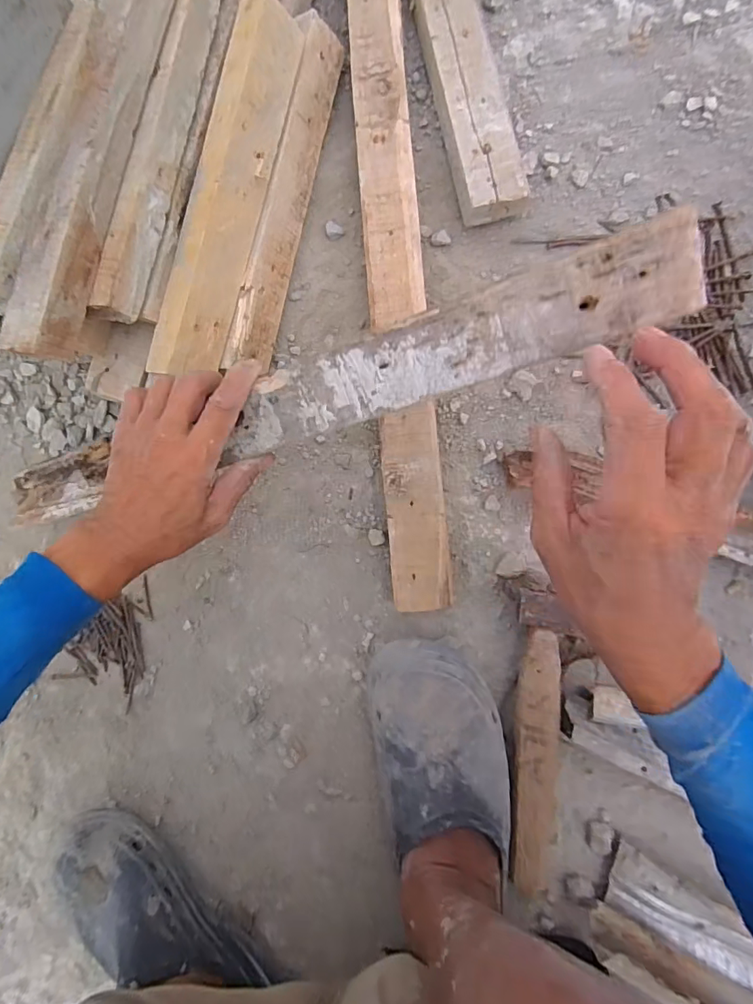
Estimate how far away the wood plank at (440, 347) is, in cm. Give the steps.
Opposite edges: (230, 443), (703, 253)
Actual size: about 32.2 cm
Apparent size = sqrt((703 - 230)^2 + (443 - 253)^2) = 510 px
Focal length: about 490 px
Depth = focal length * actual size / apparent size = 490 * 32.2 / 510 = 30.9 cm
